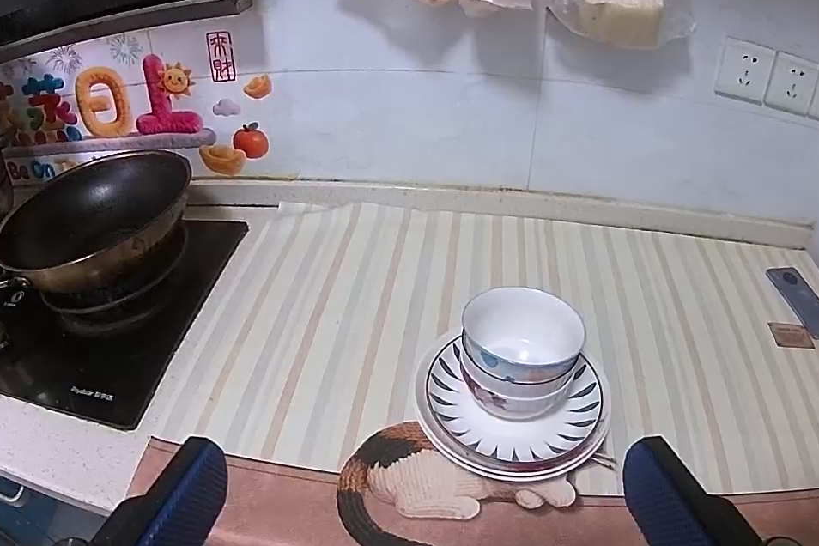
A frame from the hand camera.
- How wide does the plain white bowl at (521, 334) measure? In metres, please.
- Roughly 0.114 meters.
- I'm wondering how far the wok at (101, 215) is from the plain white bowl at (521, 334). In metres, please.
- Roughly 0.638 meters.
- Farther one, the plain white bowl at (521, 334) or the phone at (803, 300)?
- The phone.
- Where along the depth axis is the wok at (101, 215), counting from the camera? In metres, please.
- Roughly 0.697 meters.
